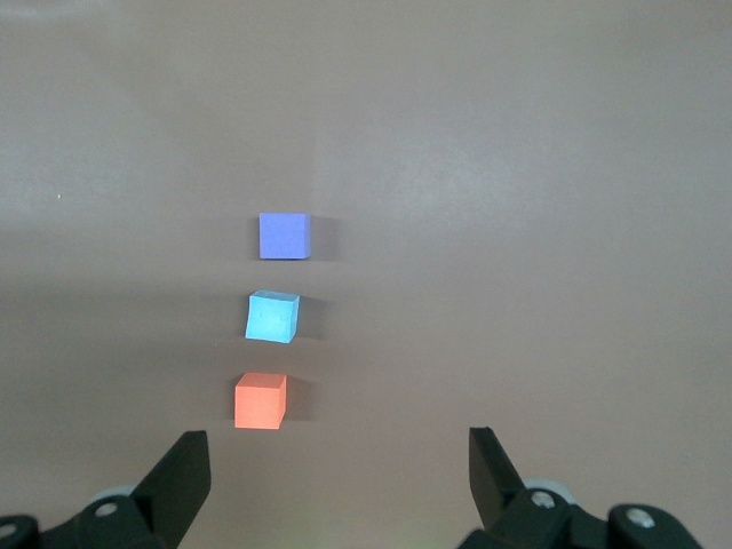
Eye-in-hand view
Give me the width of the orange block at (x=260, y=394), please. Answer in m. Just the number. 0.069
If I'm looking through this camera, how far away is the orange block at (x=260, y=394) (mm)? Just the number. 613
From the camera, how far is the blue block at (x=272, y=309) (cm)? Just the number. 59.9
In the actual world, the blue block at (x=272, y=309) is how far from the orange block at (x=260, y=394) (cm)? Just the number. 12.1
